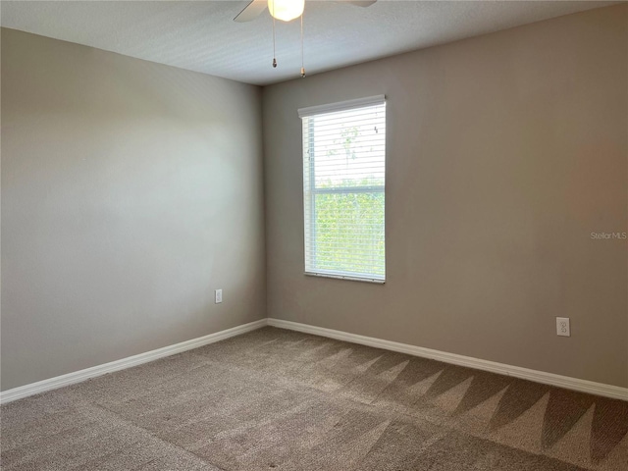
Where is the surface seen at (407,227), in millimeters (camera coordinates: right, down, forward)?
(711, -63, 3572)

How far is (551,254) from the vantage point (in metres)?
2.95

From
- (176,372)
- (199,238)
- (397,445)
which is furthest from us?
(199,238)

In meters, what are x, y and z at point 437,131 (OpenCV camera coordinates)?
(0.88, -0.74, 3.38)

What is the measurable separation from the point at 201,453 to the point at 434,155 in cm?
244

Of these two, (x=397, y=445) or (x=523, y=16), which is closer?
(x=397, y=445)

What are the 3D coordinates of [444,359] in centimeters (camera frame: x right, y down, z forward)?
(96, 91, 344)

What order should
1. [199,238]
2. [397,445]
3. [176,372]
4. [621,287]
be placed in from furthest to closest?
[199,238], [176,372], [621,287], [397,445]

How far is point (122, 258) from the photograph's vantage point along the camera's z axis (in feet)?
11.3

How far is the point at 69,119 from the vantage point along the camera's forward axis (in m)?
3.14

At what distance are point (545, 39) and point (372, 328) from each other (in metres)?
2.37

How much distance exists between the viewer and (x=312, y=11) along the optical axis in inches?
105

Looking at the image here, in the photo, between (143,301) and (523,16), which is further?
(143,301)

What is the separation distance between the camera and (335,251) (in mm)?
4078

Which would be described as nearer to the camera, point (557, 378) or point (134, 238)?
point (557, 378)

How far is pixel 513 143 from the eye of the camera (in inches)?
121

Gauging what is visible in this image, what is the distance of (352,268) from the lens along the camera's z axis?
3975 mm

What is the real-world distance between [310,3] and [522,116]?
151cm

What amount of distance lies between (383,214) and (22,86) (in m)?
2.61

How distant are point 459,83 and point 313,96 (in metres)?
1.31

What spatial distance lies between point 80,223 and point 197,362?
1.31m

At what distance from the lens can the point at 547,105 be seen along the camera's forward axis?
2.93 metres

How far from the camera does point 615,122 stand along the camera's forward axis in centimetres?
271
